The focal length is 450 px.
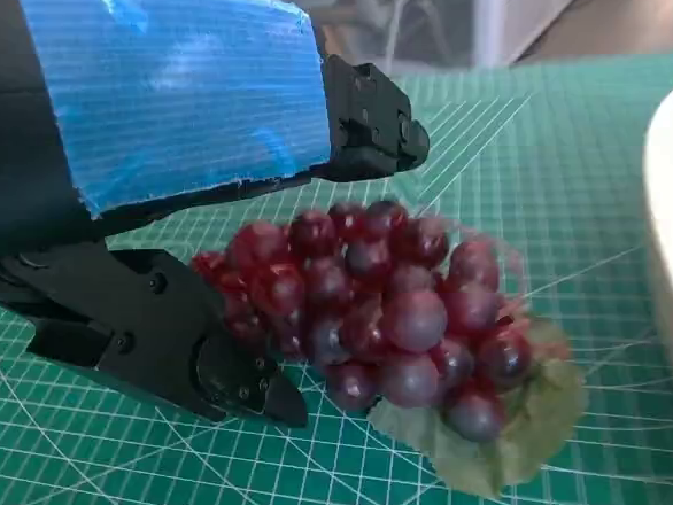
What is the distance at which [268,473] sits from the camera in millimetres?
148

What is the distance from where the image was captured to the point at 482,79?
318 millimetres

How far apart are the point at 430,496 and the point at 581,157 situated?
0.624 feet

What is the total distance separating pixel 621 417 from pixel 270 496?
0.12m

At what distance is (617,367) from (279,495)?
12.2 cm

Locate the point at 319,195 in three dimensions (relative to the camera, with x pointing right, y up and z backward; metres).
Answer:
(-0.009, 0.032, -0.255)

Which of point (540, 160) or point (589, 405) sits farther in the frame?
point (540, 160)

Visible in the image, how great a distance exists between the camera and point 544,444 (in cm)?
13.6

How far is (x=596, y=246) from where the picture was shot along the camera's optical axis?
0.634 ft

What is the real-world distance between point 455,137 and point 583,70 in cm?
11.2

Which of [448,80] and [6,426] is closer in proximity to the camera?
[6,426]

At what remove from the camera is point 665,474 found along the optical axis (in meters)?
0.13

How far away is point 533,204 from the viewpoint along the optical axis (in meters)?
0.22

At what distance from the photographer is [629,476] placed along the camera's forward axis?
5.06 inches

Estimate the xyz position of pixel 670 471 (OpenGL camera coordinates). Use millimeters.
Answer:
(96, -63, -128)

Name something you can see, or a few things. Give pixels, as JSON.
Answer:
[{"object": "grapes", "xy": [386, 315]}, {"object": "dull green leaf", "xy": [511, 433]}]

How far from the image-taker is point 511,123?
272mm
